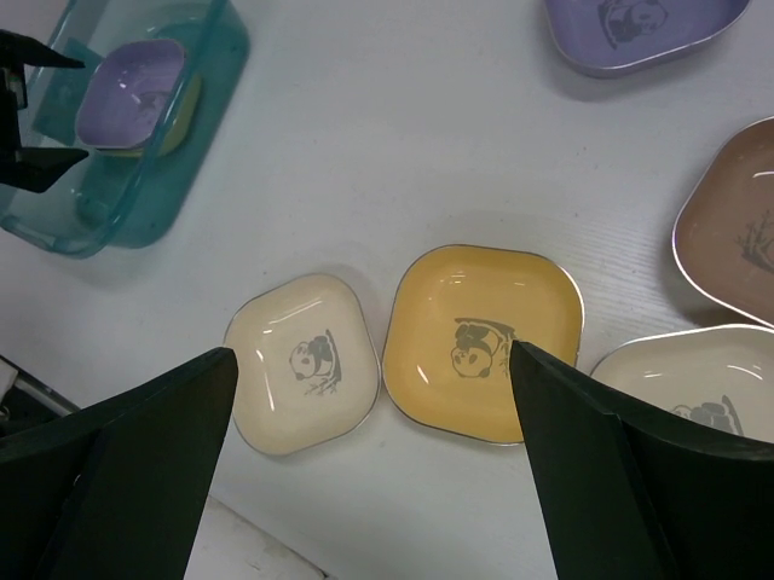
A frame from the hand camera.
1. Which way, right or left, is the wrong direction to pan the camera to centre the brown plate at pixel (723, 228)?
left
2. Assuming x increases rightward, does the purple panda plate at pixel (608, 39) have a smaller x-coordinate than the image's centre pixel?
no
